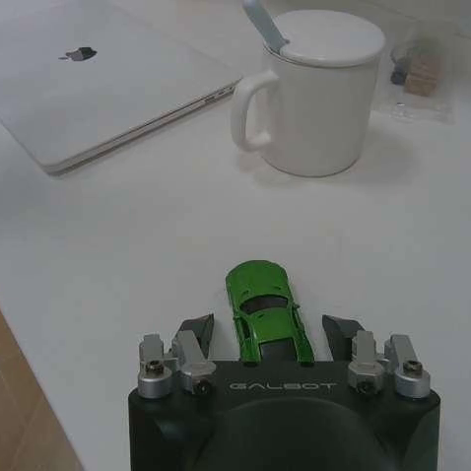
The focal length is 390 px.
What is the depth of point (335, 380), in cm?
12.9
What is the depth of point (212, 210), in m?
0.29
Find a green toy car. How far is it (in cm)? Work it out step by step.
Pixel: (269, 327)
Edge pixels: (234, 321), (297, 308)
Size in the image = √((297 − 234)² + (321 − 308)²) = 64 px
True size ≈ 3.5 cm
Distance from the camera = focal length × true size ÷ size in the image = 390 × 3.5 ÷ 64 = 21.3 cm
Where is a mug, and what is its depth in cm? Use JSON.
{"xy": [312, 107], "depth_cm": 26.8}
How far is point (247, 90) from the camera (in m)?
0.26
